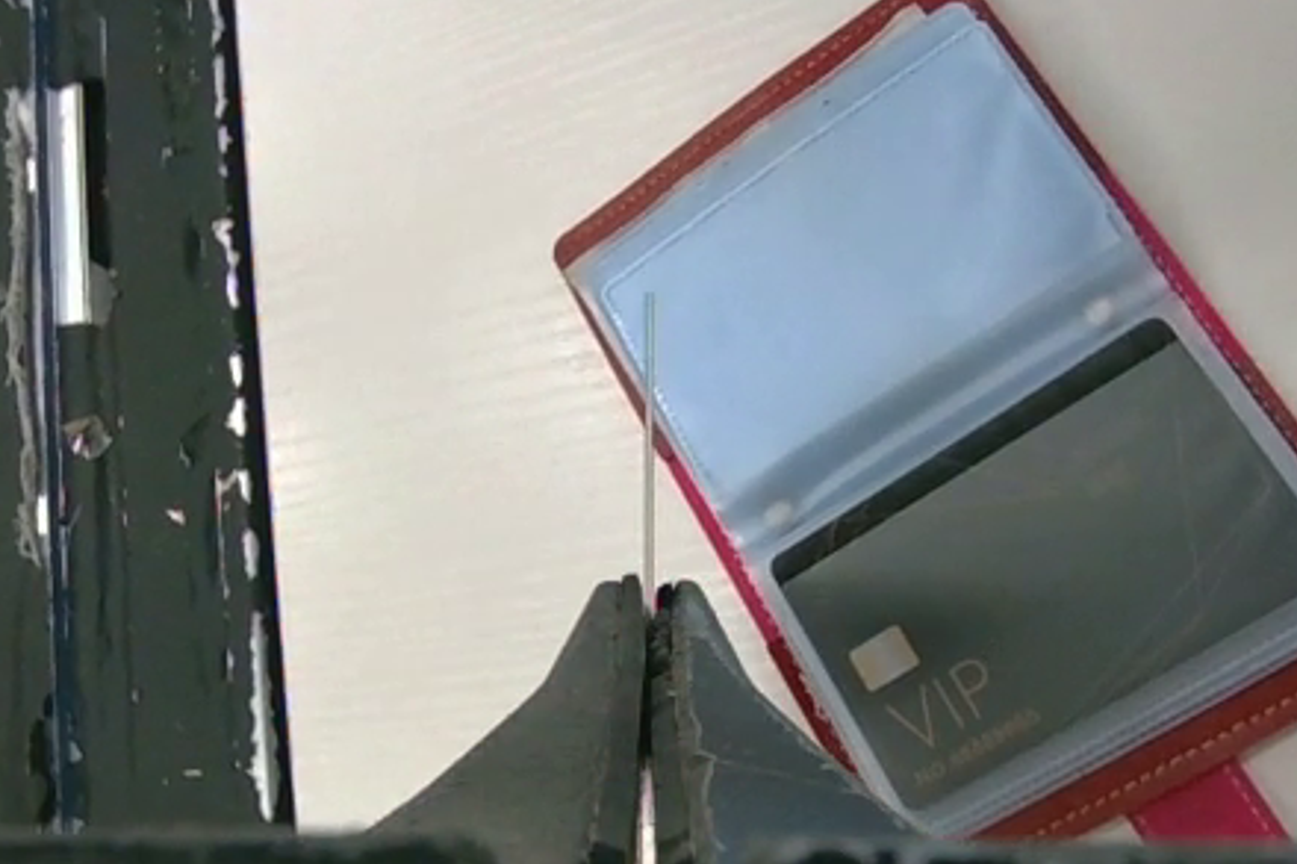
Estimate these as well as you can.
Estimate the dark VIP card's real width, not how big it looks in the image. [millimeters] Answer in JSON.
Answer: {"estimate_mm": 54}
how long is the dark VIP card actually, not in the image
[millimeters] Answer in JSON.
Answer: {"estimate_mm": 85}
